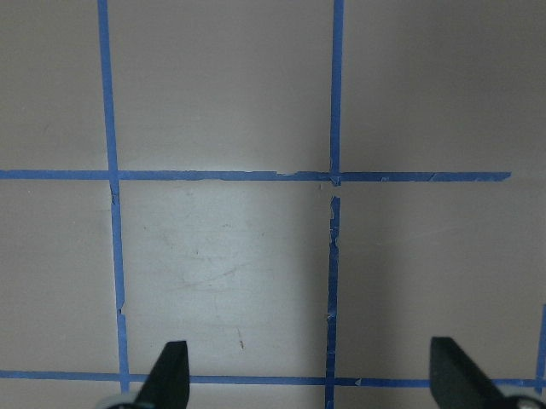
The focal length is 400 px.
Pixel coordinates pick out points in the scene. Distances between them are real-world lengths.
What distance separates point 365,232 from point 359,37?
20.1 centimetres

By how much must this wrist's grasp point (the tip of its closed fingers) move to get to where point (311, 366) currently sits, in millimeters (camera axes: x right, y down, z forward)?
(30, 128, 297)

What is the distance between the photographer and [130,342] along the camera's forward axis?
1.499 feet

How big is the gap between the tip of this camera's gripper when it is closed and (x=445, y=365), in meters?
0.053

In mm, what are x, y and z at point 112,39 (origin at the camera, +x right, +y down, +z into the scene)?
(-167, -171, 405)

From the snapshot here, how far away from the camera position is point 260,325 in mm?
450

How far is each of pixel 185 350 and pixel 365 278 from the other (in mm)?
327

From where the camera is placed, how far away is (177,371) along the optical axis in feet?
0.426

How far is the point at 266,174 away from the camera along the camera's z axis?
0.423 metres

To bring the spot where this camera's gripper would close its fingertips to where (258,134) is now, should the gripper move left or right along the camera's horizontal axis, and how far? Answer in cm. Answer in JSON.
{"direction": "left", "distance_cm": 3.1}

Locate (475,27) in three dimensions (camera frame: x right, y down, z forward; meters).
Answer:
(0.201, -0.179, 0.395)

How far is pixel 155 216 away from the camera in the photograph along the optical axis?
1.420ft

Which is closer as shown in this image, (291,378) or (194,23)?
(194,23)

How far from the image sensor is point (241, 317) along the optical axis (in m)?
0.449

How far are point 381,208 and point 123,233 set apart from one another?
28.4 cm

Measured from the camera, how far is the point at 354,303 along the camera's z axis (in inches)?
17.47

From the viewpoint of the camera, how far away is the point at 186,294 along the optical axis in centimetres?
44.6

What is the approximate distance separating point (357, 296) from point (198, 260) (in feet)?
0.599

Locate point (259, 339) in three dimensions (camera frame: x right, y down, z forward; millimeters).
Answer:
(-18, 153, 453)

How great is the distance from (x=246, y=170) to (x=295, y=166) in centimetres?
5.3

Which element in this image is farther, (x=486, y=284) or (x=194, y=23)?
(x=486, y=284)

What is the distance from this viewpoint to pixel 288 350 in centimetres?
45.4

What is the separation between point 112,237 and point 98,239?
0.016 meters

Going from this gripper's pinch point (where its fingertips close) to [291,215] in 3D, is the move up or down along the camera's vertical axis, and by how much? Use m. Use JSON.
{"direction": "up", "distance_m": 0.048}

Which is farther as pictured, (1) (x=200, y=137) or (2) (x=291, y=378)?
(2) (x=291, y=378)
